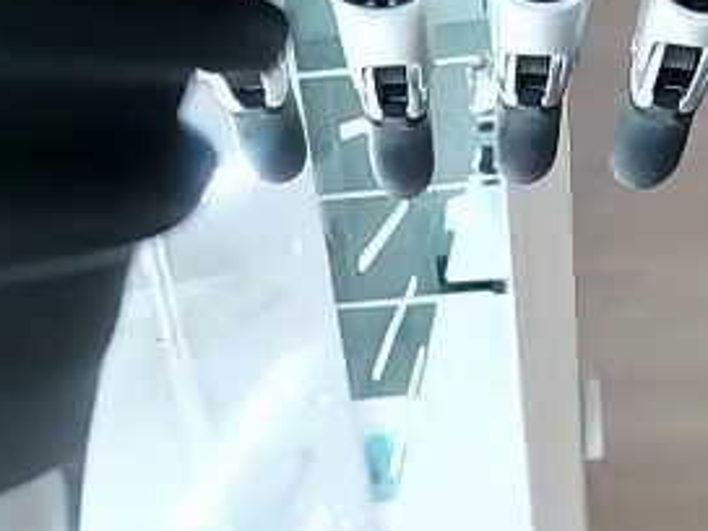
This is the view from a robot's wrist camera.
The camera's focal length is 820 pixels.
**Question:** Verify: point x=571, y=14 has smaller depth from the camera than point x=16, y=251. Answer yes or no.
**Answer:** no

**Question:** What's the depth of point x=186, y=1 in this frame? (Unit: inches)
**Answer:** 2.3

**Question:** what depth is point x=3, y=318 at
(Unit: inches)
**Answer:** 2.7

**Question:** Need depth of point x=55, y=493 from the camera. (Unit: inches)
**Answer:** 3.3

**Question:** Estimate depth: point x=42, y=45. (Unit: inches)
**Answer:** 2.0

